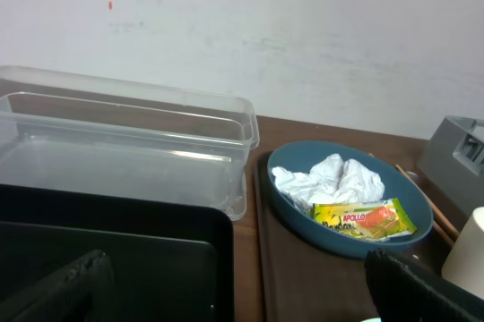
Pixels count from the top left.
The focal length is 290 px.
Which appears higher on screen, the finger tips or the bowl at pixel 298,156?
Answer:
The bowl at pixel 298,156 is higher in the picture.
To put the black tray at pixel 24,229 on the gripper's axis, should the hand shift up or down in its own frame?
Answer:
In the gripper frame, the vertical direction toward the black tray at pixel 24,229 is down.
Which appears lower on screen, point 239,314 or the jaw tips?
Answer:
Point 239,314 is lower in the picture.
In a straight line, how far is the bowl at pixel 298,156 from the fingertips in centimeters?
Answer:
Distance from the fingertips to the bowl: 35.3 centimeters.
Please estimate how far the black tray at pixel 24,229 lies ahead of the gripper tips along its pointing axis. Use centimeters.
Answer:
Depth-wise, along the approach, the black tray at pixel 24,229 lies in front of the fingers by 15.4 centimeters.
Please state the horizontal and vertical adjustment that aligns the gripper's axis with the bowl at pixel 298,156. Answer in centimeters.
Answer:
To center the bowl at pixel 298,156 on the tool axis, the gripper moves 9.0 centimeters right and 11.1 centimeters down.
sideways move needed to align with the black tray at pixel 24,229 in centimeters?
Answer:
Centering the tool tip on the black tray at pixel 24,229 calls for a sideways translation of 20.9 centimeters left.
